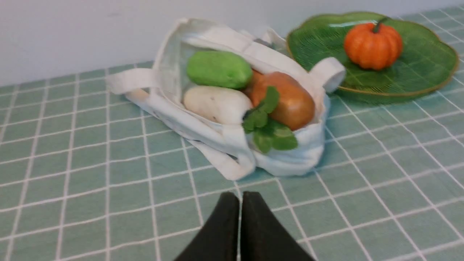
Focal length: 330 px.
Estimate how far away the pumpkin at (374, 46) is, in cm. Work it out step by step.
Physical size ≈ 8.1 cm
Opposite edges: (364, 23), (383, 68)
Apparent size = √((383 − 364)² + (68 − 23)²) = 49 px
Distance = focal length × physical size / apparent size = 330 × 8.1 / 49 = 54.6 cm
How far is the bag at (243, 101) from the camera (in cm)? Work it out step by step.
Physical size ≈ 22.7 cm
Opposite edges: (154, 61), (324, 138)
Apparent size = √((324 − 154)² + (138 − 61)²) = 187 px
Distance = focal length × physical size / apparent size = 330 × 22.7 / 187 = 40.1 cm
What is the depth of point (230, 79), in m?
0.391
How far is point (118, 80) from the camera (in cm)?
41.3
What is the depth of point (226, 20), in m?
0.579
